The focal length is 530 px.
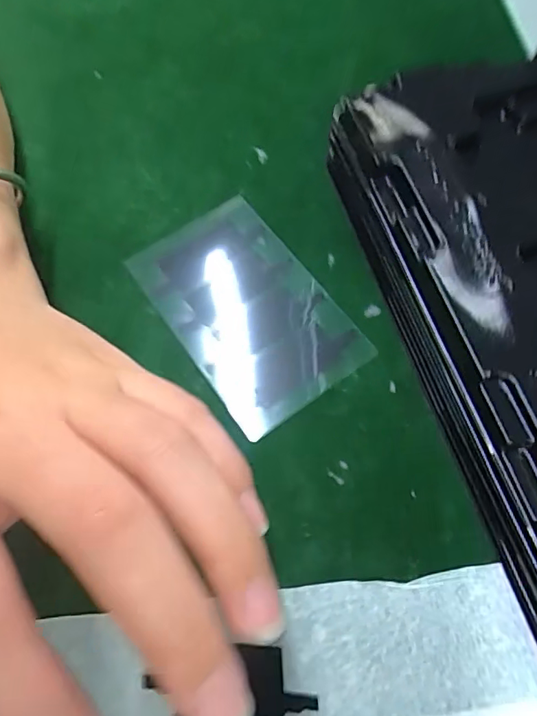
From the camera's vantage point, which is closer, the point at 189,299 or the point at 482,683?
the point at 482,683

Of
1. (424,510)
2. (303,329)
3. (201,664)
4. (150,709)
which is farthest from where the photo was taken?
(303,329)

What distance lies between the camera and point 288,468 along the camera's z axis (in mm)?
192

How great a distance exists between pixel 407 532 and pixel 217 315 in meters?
0.109

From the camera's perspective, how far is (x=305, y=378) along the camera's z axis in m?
0.207

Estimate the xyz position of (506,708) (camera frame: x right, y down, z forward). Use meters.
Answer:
(0.072, 0.107, 0.164)

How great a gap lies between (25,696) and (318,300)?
162 millimetres

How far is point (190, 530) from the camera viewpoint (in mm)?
107

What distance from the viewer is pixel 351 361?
0.210m

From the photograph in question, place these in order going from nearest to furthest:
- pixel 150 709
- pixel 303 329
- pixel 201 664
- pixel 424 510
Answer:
1. pixel 201 664
2. pixel 150 709
3. pixel 424 510
4. pixel 303 329

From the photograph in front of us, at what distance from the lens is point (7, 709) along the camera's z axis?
0.098 m

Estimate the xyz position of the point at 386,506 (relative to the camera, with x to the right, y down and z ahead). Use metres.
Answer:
(0.042, 0.052, 0.188)

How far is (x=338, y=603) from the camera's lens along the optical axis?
176 millimetres

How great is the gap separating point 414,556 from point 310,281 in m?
0.111

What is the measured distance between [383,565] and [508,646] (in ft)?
0.147

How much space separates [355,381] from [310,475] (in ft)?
0.134

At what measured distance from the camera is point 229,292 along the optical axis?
223 mm

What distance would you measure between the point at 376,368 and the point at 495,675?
0.351 ft

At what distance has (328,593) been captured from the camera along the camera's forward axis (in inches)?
6.96

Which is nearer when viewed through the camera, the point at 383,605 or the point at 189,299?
the point at 383,605

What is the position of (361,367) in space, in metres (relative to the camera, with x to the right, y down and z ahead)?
(0.036, 0.004, 0.209)

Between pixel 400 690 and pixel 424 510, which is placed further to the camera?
pixel 424 510

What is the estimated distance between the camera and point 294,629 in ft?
0.564
